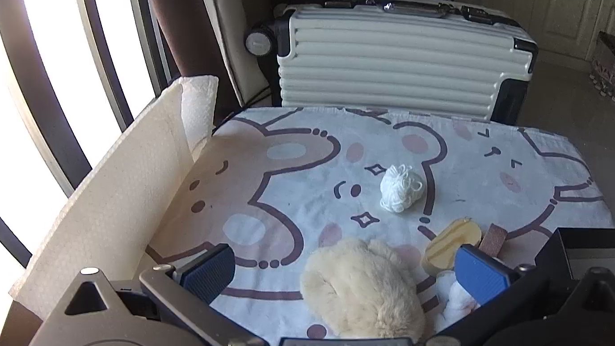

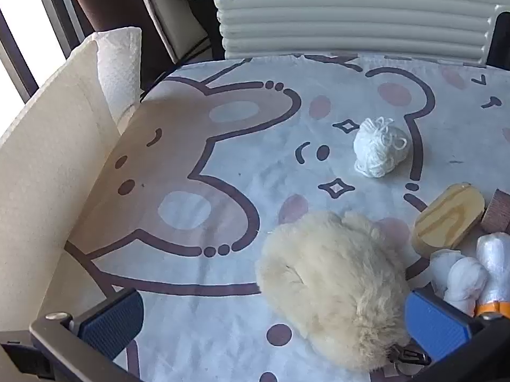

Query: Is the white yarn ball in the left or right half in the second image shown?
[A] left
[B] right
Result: [B] right
